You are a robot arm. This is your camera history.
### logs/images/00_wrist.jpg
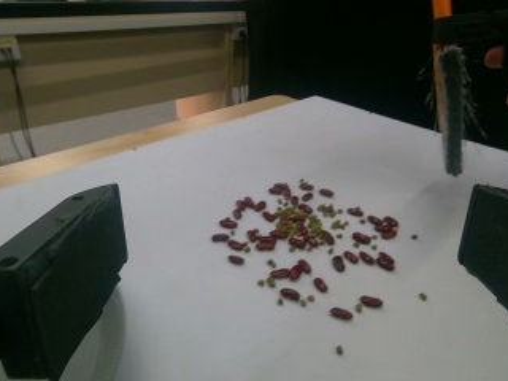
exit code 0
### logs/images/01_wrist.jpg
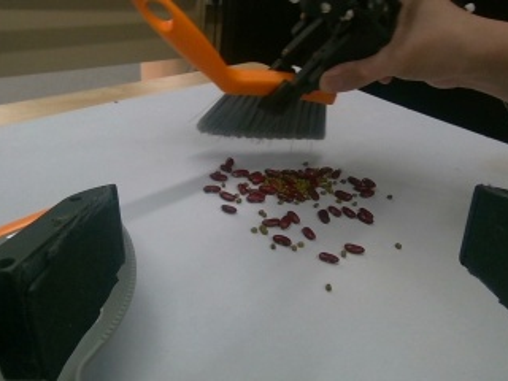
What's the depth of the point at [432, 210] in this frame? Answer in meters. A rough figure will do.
I'd say 0.34m.
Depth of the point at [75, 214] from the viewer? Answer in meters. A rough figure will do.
0.07m or so.
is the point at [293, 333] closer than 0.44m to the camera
yep
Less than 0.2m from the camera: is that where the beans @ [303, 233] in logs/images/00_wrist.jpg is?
nope
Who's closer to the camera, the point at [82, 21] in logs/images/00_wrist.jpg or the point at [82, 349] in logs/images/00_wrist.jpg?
The point at [82, 349] in logs/images/00_wrist.jpg, by the look of it.
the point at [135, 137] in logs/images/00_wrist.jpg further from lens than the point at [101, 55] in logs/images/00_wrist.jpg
nope
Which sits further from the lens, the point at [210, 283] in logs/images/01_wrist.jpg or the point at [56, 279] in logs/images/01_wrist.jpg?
The point at [210, 283] in logs/images/01_wrist.jpg, I'd say.
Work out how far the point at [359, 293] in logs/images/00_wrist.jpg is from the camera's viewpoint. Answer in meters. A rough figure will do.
The camera is 0.26m from the point at [359, 293] in logs/images/00_wrist.jpg.
